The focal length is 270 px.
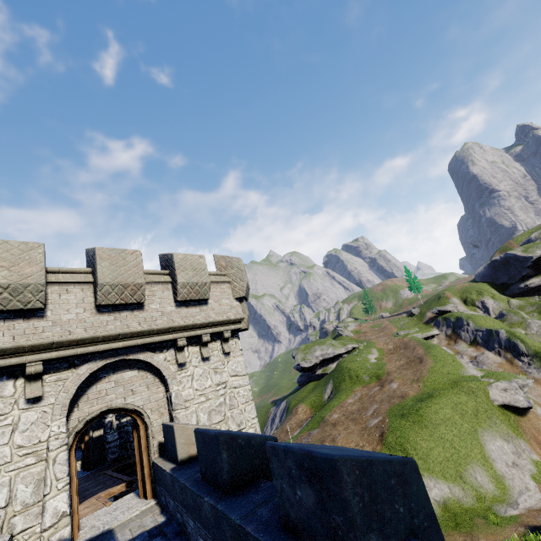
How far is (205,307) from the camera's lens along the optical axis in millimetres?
10758

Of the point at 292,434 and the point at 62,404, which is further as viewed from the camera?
the point at 292,434

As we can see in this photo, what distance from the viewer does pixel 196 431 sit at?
5789mm

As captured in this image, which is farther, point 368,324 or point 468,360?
point 368,324

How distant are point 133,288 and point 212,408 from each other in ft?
16.9

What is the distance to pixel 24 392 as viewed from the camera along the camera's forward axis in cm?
680

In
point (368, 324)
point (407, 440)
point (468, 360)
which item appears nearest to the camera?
point (407, 440)

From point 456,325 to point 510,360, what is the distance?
12.5 m

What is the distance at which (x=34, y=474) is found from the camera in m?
6.40

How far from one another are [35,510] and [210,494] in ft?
15.5

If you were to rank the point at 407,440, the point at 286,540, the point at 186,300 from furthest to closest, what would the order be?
1. the point at 407,440
2. the point at 186,300
3. the point at 286,540

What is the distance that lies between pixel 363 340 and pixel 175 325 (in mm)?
54600

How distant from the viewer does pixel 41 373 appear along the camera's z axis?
694 cm

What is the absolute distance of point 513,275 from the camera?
181 feet

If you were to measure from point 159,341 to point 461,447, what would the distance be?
1104 inches

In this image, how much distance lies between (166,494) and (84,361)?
13.9 ft

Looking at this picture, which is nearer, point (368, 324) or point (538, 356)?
point (538, 356)

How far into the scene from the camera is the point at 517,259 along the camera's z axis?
54250mm

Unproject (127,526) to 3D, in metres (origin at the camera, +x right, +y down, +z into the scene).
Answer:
(-3.62, 6.46, 6.84)

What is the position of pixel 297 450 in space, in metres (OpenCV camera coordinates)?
(0.31, 2.10, 3.16)

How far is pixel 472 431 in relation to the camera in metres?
24.4

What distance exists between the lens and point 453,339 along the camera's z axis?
1857 inches

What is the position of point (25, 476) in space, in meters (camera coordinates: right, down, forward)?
(-5.70, 4.79, 6.30)
